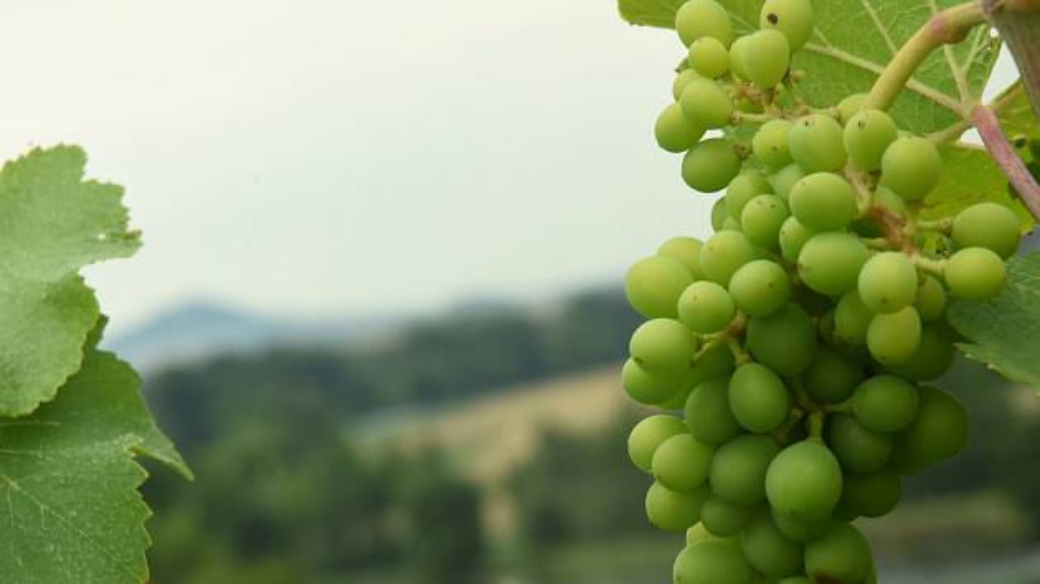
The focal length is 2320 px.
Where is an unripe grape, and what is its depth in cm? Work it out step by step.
Location: (804, 480)
Edges: (793, 517), (817, 439)
Size in the image = sqrt((817 - 793)^2 + (517 - 439)^2) = 82 px
Physical size ≈ 1.3 cm
Depth = focal length * physical size / size in the image = 2320 * 1.3 / 82 = 36.8 cm
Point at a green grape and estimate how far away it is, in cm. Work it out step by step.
Location: (931, 433)
Edges: (900, 474), (956, 400)
Size in the image = sqrt((956 - 900)^2 + (474 - 400)^2) = 93 px
Physical size ≈ 1.5 cm
Depth = focal length * physical size / size in the image = 2320 * 1.5 / 93 = 37.4 cm
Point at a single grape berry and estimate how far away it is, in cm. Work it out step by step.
Location: (710, 165)
Edges: (690, 187), (732, 142)
Size in the image = sqrt((732 - 690)^2 + (187 - 142)^2) = 62 px
Physical size ≈ 1.0 cm
Depth = focal length * physical size / size in the image = 2320 * 1.0 / 62 = 37.4 cm
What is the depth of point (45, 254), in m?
0.500
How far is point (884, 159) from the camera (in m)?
0.366
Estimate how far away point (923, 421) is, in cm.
37.7
